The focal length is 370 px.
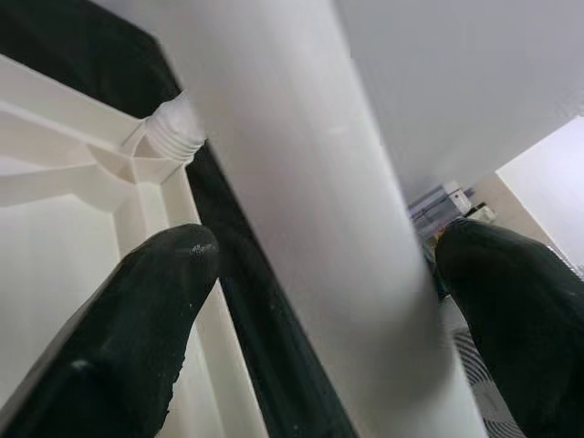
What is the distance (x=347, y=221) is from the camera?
0.245ft

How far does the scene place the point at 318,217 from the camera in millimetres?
75

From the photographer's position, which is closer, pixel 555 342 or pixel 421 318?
pixel 555 342

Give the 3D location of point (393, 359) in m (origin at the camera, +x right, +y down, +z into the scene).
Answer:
(0.021, 0.031, 0.082)

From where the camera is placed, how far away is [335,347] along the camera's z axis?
0.276 ft

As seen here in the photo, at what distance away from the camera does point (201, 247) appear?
0.291 feet

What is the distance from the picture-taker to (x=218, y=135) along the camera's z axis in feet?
0.261

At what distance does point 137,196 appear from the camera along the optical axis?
25.1cm

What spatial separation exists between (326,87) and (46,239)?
195mm

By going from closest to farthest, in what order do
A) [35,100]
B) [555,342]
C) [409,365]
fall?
1. [555,342]
2. [409,365]
3. [35,100]

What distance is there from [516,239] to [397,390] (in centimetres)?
4.1

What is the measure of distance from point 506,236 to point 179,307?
69mm

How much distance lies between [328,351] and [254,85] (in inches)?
2.37

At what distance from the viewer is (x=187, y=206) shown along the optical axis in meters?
0.288

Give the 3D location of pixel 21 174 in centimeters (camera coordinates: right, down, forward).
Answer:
(-15.7, -2.3, 21.0)

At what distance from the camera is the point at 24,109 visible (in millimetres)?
237

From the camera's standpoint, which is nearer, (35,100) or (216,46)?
(216,46)

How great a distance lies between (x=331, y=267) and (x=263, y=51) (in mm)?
44

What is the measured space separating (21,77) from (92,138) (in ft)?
0.184

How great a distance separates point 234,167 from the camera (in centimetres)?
8.0

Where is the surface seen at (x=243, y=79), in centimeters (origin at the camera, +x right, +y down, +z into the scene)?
(-1.1, -2.6, 7.1)

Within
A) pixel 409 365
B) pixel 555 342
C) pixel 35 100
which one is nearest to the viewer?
pixel 555 342

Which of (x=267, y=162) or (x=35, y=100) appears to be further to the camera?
(x=35, y=100)
